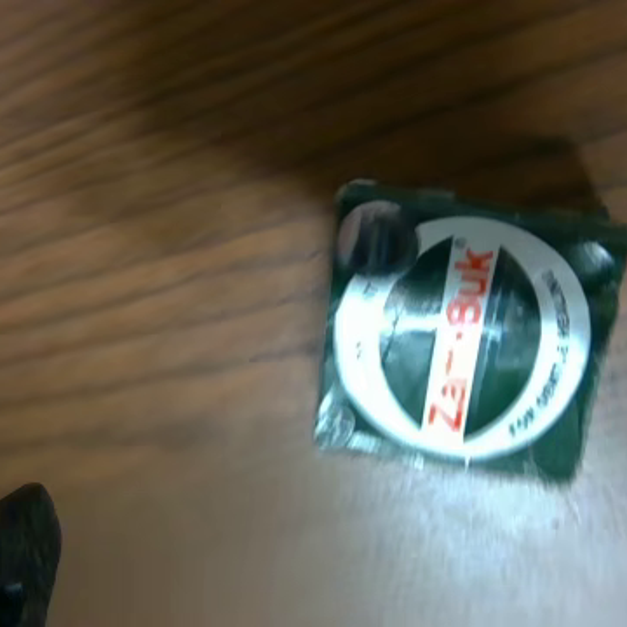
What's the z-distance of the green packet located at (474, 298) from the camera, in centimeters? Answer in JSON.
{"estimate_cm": 11.6}
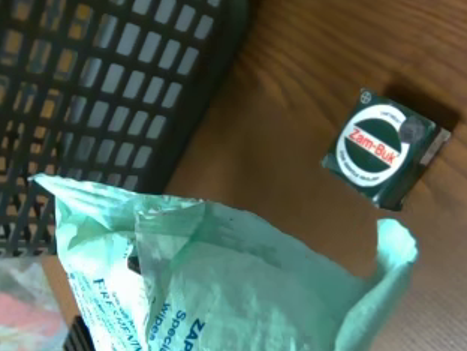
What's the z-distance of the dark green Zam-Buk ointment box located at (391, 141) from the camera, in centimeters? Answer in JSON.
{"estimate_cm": 32.0}
